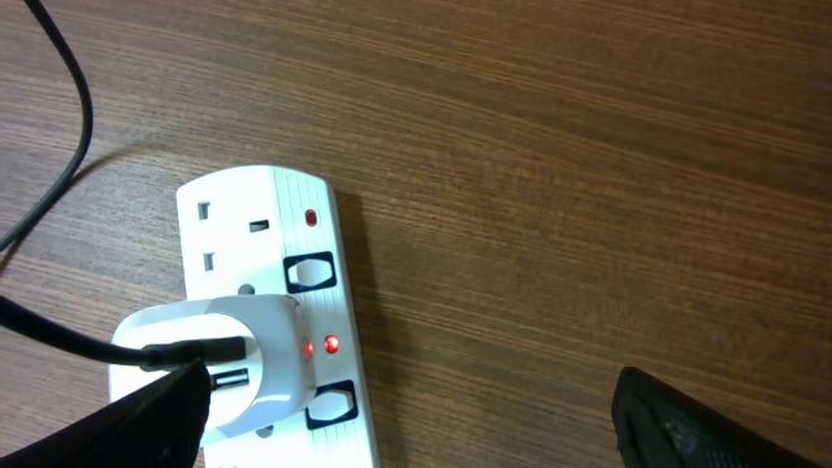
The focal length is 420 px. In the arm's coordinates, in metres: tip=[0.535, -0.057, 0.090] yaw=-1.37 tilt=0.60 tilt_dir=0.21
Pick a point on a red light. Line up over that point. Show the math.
Red light: pixel (330, 342)
Where the gripper would land: (413, 346)
Error right in the picture ≈ -0.034 m
Error up in the picture ≈ 0.003 m
Picture right, in the arm's axes = (cos(yaw), sin(yaw)) = (cos(-1.37), sin(-1.37)) = (0.199, -0.980)
Picture up, in the arm's axes = (-sin(yaw), cos(yaw)) = (0.980, 0.199)
Move = error right × picture right + error up × picture up = -0.034 × (0.199, -0.980) + 0.003 × (0.980, 0.199) = (-0.004, 0.034) m
Target = tip + move = (0.535, -0.057) + (-0.004, 0.034) = (0.531, -0.023) m
Length of the move = √((-0.004)² + 0.034²) = 0.034 m
Lined up before moving (within 0.02 m)? 0.034 ≥ 0.02, so no
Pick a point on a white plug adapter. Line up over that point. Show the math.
White plug adapter: pixel (264, 384)
Where the gripper would land: (413, 346)
Error right in the picture ≈ -0.048 m
Error up in the picture ≈ -0.007 m
Picture right, in the arm's axes = (cos(yaw), sin(yaw)) = (cos(-1.37), sin(-1.37)) = (0.199, -0.980)
Picture up, in the arm's axes = (-sin(yaw), cos(yaw)) = (0.980, 0.199)
Move = error right × picture right + error up × picture up = -0.048 × (0.199, -0.980) + (-0.007) × (0.980, 0.199) = (-0.016, 0.046) m
Target = tip + move = (0.535, -0.057) + (-0.016, 0.046) = (0.519, -0.011) m
Length of the move = √((-0.016)² + 0.046²) = 0.049 m
Lined up before moving (within 0.02 m)? 0.049 ≥ 0.02, so no
